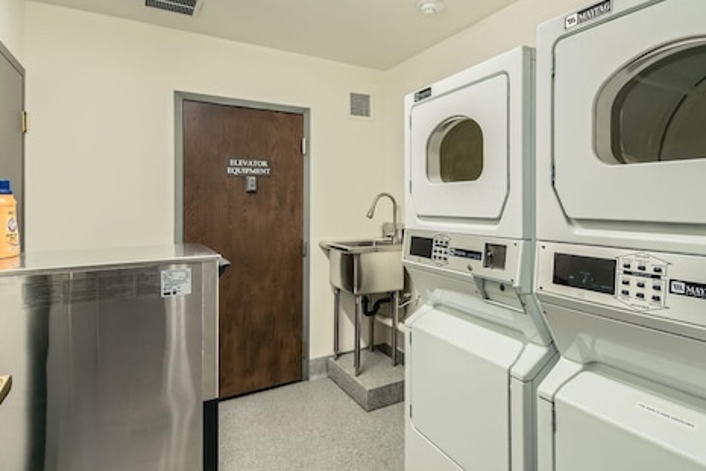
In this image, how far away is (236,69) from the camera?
3078 mm

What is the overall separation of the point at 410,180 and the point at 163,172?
74.4 inches

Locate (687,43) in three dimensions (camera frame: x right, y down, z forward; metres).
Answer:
(0.74, -0.43, 0.82)

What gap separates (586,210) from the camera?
102 centimetres

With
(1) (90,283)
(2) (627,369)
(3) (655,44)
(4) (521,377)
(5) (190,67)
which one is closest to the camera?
(3) (655,44)

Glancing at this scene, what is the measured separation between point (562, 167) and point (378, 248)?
2.07m

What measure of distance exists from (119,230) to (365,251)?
62.2 inches

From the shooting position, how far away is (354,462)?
2.41 meters

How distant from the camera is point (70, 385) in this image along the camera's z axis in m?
1.65

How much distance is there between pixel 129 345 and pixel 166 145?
1652mm

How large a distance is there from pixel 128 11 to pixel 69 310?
1966 millimetres

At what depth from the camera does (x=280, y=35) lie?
115 inches

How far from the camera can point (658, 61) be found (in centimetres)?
92

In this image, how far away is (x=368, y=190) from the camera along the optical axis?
11.8ft

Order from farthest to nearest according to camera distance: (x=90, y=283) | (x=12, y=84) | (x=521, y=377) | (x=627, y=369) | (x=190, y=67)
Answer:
1. (x=190, y=67)
2. (x=12, y=84)
3. (x=90, y=283)
4. (x=521, y=377)
5. (x=627, y=369)

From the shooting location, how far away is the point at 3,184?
177 cm

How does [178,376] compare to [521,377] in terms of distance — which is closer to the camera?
[521,377]

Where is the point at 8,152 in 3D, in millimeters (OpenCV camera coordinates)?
(-1692, -427, 2280)

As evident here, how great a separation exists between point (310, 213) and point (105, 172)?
137cm

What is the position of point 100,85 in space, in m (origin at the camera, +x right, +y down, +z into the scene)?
(-1.55, -0.94, 2.75)

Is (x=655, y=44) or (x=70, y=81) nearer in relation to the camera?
(x=655, y=44)

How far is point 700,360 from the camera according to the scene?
0.84 metres

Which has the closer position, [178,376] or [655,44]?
[655,44]
